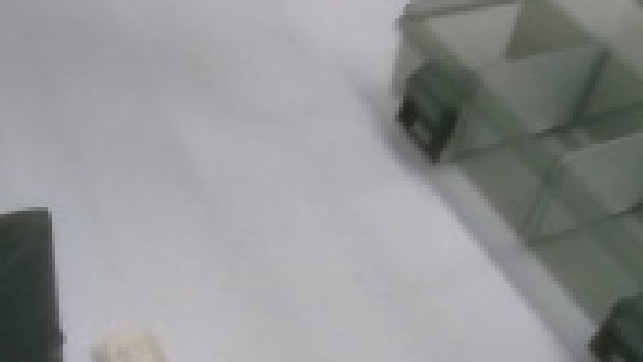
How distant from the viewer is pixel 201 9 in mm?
375

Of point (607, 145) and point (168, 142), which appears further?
point (168, 142)

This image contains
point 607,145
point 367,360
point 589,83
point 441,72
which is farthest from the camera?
point 589,83

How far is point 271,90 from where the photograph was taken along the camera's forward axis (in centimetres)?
33.8

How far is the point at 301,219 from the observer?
11.29 inches

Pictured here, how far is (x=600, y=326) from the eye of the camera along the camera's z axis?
25.0cm

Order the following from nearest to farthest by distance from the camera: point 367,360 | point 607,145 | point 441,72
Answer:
point 367,360 → point 607,145 → point 441,72

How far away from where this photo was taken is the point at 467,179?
311mm

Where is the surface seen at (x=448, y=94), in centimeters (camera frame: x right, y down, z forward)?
(4.7, -3.2, 30.1)

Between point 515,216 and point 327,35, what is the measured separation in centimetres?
13.3

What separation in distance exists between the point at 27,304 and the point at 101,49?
0.902 feet

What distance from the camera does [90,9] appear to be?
1.193 feet

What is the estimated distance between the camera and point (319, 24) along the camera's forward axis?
1.245 feet

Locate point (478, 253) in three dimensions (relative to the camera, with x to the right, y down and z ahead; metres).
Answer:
(0.055, 0.026, 0.286)

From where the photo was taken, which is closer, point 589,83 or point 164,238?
point 164,238

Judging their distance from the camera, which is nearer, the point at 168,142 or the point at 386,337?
the point at 386,337

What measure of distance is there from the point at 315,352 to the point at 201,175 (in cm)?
8.5

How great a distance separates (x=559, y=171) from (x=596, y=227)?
21 mm

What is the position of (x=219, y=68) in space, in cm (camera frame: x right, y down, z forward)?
(-4.4, -4.8, 34.5)

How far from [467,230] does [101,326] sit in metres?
0.133

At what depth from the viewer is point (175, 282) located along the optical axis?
260mm

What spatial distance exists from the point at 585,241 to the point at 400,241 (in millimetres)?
62

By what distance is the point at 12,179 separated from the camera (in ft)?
0.929
